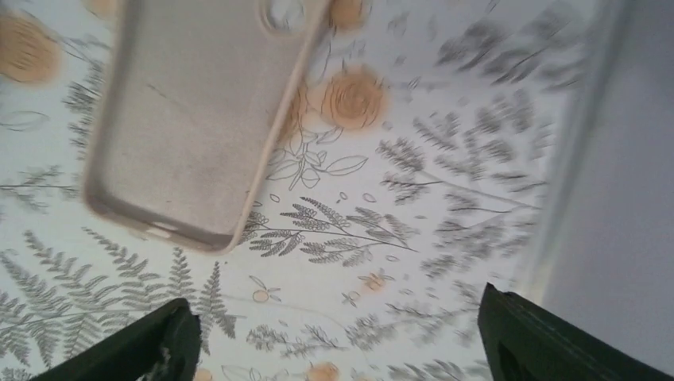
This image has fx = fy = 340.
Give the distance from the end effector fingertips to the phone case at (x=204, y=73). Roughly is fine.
12 centimetres
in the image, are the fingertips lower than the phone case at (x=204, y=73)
yes
